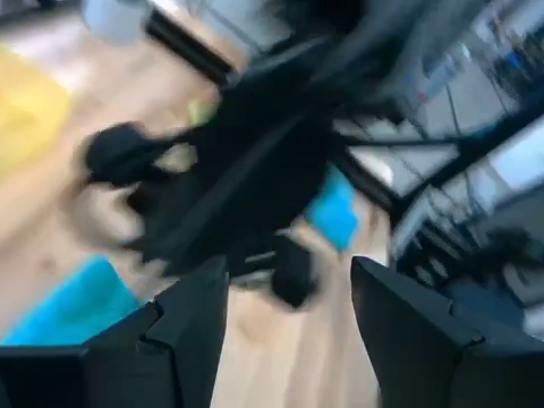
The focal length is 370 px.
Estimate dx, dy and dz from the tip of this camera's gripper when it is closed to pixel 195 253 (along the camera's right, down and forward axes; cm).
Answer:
(-4.2, 0.3, 6.4)

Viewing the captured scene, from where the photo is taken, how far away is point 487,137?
63.7 centimetres

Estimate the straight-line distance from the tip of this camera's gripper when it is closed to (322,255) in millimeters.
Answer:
508

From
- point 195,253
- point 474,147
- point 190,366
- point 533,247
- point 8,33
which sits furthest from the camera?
point 533,247

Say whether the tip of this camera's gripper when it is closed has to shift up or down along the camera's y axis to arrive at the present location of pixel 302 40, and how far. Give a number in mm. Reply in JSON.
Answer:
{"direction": "up", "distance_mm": 96}

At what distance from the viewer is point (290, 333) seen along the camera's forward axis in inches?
19.09

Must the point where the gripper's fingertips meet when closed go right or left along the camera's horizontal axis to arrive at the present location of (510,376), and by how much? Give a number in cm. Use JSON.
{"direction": "right", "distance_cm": 2.6}

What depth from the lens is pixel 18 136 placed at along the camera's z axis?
1.394 ft

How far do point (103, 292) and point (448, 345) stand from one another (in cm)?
37.4

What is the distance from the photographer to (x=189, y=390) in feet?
0.22

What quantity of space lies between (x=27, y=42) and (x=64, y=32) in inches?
2.77

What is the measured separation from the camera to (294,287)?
254 millimetres

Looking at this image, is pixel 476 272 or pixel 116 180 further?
pixel 476 272

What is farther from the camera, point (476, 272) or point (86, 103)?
point (476, 272)

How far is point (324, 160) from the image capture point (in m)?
0.14

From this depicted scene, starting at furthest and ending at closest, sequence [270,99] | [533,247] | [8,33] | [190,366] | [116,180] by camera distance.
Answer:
1. [533,247]
2. [8,33]
3. [116,180]
4. [270,99]
5. [190,366]

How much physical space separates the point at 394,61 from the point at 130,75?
53.0 cm

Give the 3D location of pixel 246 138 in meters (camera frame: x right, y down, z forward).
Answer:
(-0.010, -0.024, 0.138)

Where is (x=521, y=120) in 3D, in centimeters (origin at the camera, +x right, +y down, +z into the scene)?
(40.0, -13.4, 60.1)

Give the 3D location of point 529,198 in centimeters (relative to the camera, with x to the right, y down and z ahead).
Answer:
(110.3, -2.2, 160.5)

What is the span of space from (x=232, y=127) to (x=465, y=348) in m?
0.10

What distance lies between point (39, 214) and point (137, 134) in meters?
0.21

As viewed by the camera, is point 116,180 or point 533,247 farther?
point 533,247

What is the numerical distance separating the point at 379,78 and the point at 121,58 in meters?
0.56

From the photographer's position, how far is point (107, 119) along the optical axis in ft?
1.70

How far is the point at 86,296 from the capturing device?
1.153 feet

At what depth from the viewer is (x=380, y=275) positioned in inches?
3.53
